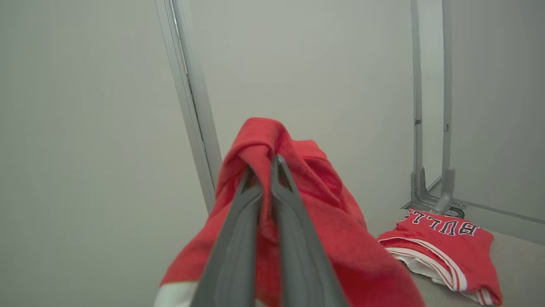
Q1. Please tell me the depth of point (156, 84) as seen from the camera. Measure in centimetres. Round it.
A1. approx. 44 cm

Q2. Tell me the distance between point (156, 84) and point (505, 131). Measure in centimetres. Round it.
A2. approx. 112 cm

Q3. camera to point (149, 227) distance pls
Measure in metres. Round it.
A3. approx. 0.47 m

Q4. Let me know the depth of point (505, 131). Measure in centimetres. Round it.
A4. approx. 71 cm

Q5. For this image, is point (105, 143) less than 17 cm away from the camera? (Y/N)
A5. N

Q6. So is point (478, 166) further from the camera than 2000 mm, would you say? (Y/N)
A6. N

